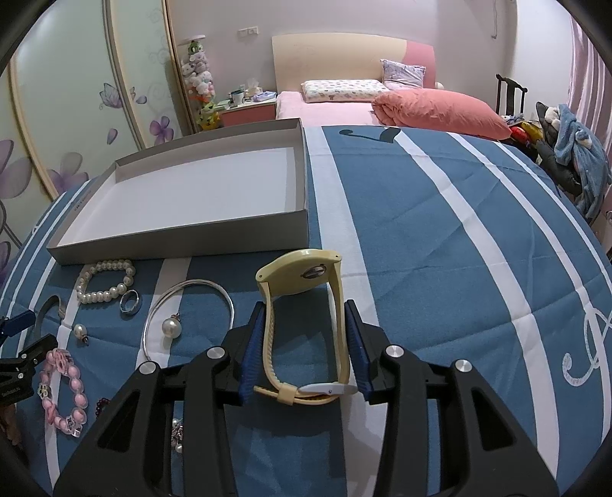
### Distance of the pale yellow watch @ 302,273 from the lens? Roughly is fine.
12 cm

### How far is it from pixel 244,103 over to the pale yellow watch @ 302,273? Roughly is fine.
196 cm

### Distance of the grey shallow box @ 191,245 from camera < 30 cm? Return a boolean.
true

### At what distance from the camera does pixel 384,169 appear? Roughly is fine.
24 cm

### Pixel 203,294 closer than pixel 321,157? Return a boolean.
true

